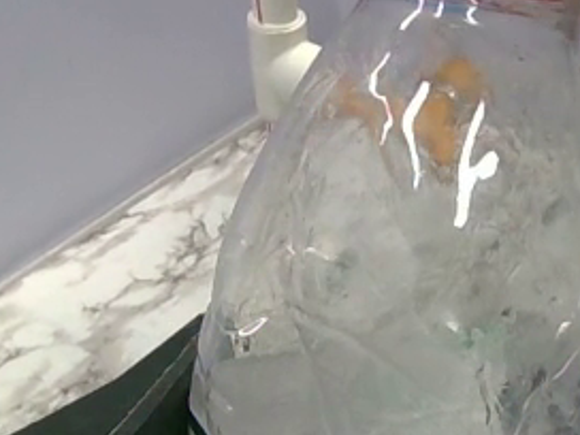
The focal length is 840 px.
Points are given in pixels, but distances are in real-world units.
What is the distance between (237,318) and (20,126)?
28.33 inches

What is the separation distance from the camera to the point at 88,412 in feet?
0.336

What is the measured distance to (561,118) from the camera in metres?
0.093

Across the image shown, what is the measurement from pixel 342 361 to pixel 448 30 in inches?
1.52

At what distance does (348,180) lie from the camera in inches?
3.71

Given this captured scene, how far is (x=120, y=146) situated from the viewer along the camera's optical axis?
2.878 feet

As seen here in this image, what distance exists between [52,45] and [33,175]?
12.2 centimetres

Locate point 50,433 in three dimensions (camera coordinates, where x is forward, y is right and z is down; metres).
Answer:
(0.096, -0.026, 0.024)

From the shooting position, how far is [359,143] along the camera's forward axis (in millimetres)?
94

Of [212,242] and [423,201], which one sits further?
[212,242]

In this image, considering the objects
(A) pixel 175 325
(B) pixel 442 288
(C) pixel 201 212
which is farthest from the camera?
(C) pixel 201 212

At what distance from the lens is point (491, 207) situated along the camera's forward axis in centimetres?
9.0

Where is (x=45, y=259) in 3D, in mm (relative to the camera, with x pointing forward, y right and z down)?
(838, -230, 40)

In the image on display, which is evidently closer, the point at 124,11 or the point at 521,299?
the point at 521,299

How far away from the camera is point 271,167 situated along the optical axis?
104 mm

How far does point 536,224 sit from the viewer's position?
9.1 cm

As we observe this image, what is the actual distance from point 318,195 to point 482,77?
23 mm

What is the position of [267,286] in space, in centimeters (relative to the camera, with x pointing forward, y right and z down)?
(9.9, -0.2, 0.8)

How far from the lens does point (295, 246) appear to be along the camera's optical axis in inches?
3.80

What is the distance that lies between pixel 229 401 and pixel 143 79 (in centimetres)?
79.3

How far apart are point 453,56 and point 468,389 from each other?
3.7 centimetres

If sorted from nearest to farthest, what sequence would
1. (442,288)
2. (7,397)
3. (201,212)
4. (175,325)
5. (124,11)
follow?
(442,288) < (7,397) < (175,325) < (124,11) < (201,212)
